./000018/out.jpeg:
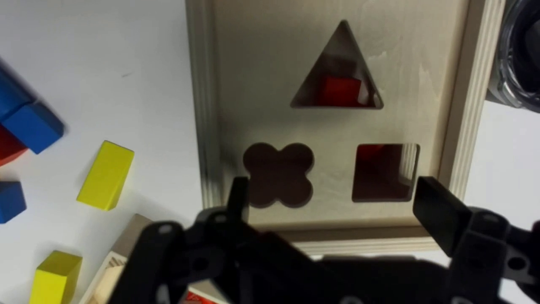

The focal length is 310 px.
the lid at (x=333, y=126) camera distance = 15.4 centimeters
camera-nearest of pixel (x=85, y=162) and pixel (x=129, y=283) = Pixel (x=129, y=283)
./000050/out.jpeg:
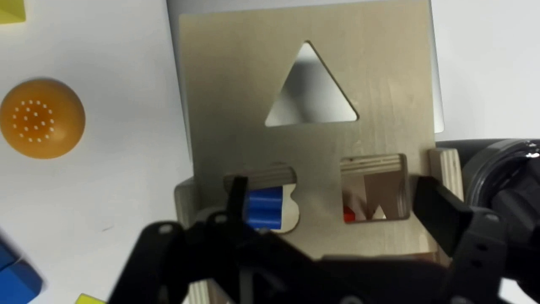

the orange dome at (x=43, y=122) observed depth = 26.0 centimeters
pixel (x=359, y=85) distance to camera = 15.3 centimeters
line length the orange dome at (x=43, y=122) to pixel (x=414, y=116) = 28.3 centimeters
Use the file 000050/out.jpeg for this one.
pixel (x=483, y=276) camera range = 8.0 centimeters
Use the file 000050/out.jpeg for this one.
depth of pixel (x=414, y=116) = 15.4 centimeters
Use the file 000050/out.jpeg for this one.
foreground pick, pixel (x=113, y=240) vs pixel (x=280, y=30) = Pixel (x=280, y=30)
